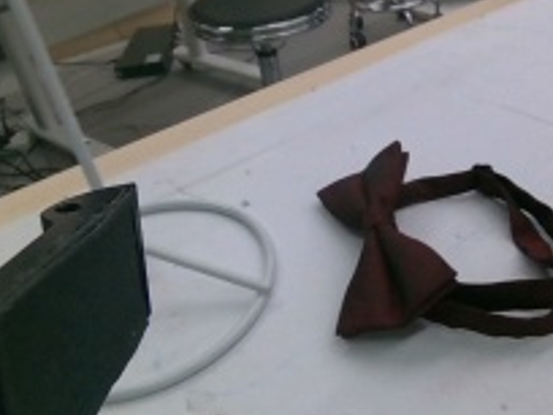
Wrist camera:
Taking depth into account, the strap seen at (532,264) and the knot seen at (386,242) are 7.6 cm apart.
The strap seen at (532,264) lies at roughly 27.6 cm from the camera.
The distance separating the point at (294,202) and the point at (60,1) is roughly 165.0 cm.
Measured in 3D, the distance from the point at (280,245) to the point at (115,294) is 23.8 cm.
